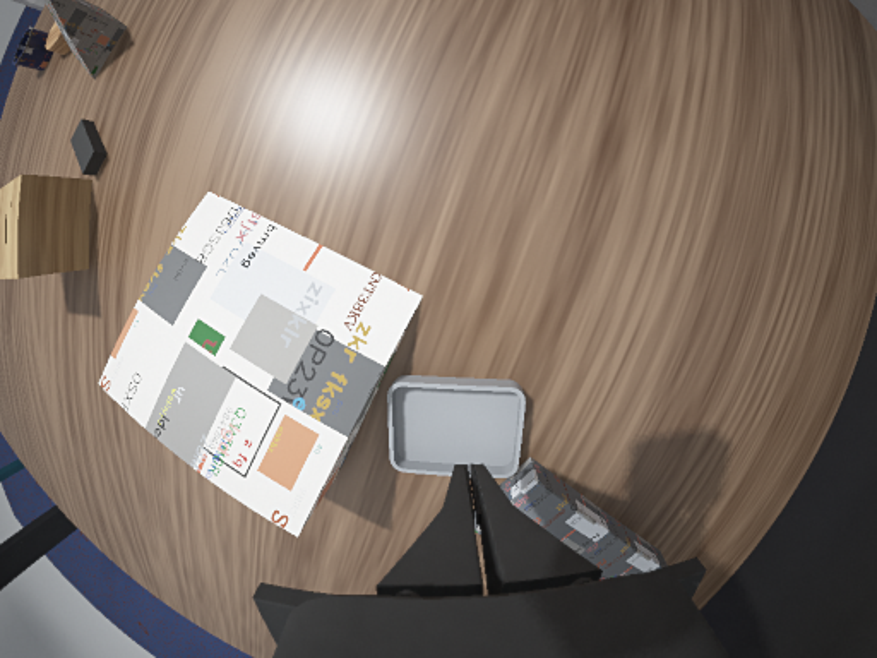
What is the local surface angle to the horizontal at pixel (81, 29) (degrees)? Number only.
90

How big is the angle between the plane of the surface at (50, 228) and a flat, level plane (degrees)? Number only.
90

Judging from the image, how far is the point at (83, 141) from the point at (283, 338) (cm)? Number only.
28.0

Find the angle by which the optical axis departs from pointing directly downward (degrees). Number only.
13

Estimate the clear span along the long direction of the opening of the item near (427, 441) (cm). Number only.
6.9

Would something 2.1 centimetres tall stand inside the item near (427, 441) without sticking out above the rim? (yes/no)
no

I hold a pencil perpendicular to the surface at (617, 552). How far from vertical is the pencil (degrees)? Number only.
1

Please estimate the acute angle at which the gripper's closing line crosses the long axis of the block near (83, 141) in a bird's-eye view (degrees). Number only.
50

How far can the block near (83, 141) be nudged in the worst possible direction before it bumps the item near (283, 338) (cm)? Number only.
14.4

